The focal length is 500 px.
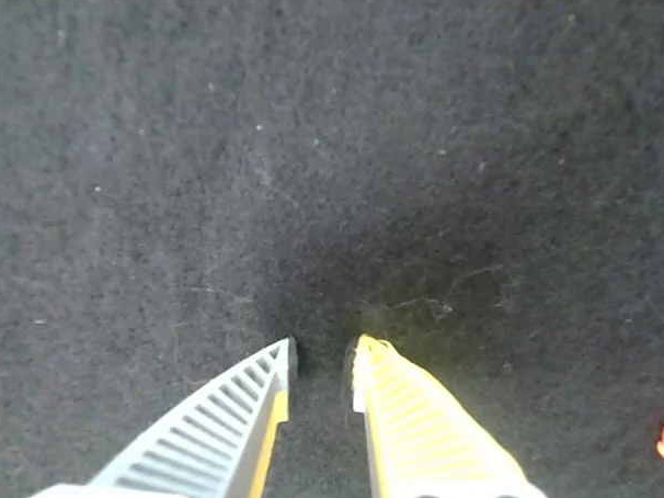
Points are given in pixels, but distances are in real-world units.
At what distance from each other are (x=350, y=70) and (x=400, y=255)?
46 mm

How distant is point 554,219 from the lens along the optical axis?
0.393 ft

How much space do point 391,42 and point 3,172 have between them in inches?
3.81

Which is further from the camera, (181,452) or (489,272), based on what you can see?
(489,272)

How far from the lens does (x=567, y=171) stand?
0.375 ft

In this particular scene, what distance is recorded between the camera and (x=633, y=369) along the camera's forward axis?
14.0 cm

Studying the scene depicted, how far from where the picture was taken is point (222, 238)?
0.410ft

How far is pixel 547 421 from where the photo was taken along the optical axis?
149 mm

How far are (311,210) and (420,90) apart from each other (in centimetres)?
3.7

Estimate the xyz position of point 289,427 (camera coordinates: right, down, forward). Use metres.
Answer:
(-0.013, 0.055, 0.153)

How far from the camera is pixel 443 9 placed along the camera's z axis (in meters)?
0.100

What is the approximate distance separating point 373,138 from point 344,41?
0.070ft

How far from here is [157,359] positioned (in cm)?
14.3

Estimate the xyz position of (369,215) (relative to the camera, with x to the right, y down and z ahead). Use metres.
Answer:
(0.009, -0.008, 0.121)

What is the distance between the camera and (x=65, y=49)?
0.348 feet

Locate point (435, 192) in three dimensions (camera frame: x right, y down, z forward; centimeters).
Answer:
(2.4, -1.3, 11.7)

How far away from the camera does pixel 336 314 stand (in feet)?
0.439

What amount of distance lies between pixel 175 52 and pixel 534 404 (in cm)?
13.3

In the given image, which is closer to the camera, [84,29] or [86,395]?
[84,29]

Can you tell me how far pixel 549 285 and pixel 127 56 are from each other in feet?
0.372
